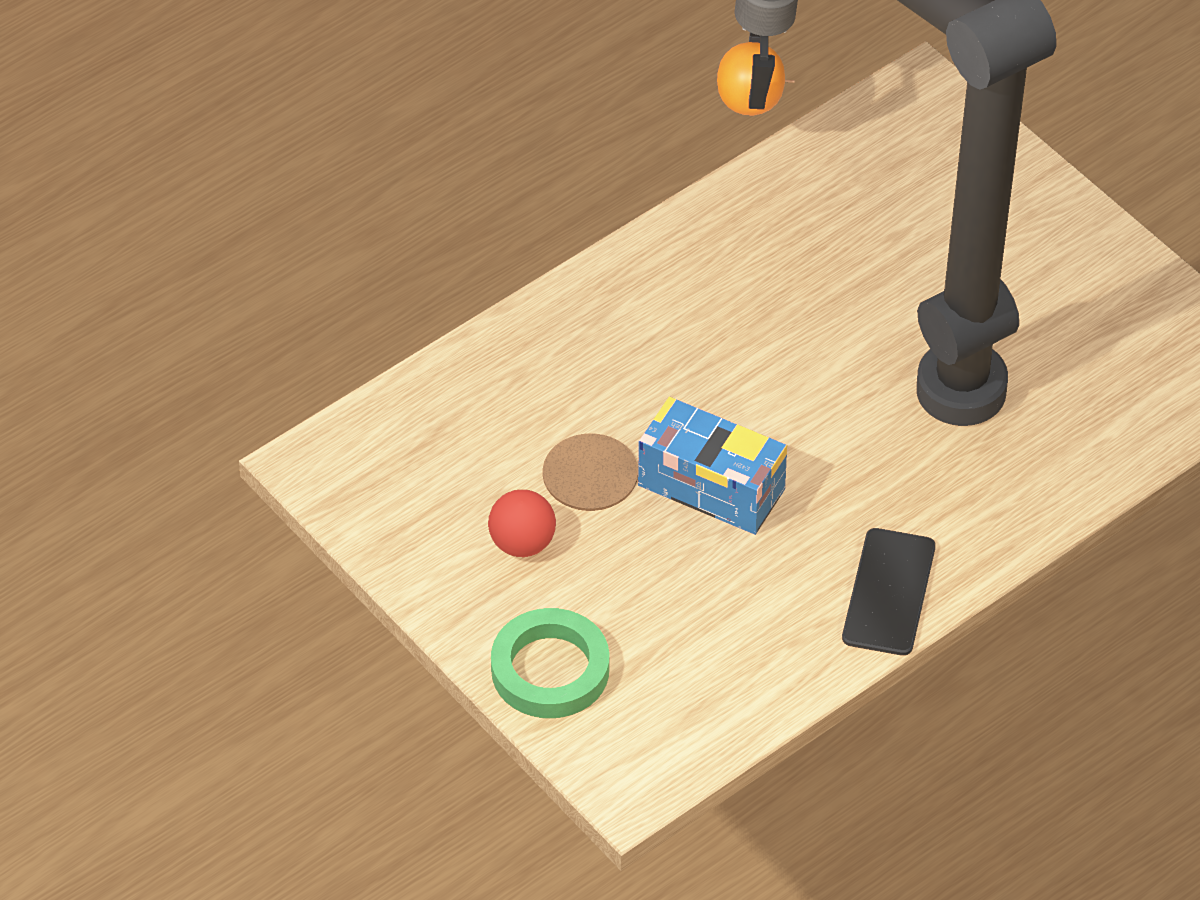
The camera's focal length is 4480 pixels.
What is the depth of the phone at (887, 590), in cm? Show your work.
Real size ≈ 6.9 cm
Edges: (854, 583), (923, 599)
Size in pixels = √((923 - 854)² + (599 - 583)²) = 71 px
Depth = focal length · real size / size in pixels = 4480 · 6.9 / 71 = 435.4 cm
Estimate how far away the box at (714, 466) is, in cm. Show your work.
Real size ≈ 15.0 cm
Edges: (642, 436), (781, 494)
Size in pixels = √((781 - 642)² + (494 - 436)²) = 151 px
Depth = focal length · real size / size in pixels = 4480 · 15.0 / 151 = 445.0 cm
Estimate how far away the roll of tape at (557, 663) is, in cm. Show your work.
Real size ≈ 11.3 cm
Edges: (491, 663), (609, 663)
Size in pixels = 609 - 491 = 118 px
Depth = focal length · real size / size in pixels = 4480 · 11.3 / 118 = 429.0 cm
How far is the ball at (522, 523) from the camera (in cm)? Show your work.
Real size ≈ 6.5 cm
Edges: (522, 489), (522, 556)
Size in pixels = 556 - 489 = 67 px
Depth = focal length · real size / size in pixels = 4480 · 6.5 / 67 = 434.6 cm
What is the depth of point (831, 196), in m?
4.709
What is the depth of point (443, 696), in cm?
540.6
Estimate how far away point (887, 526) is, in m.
4.437
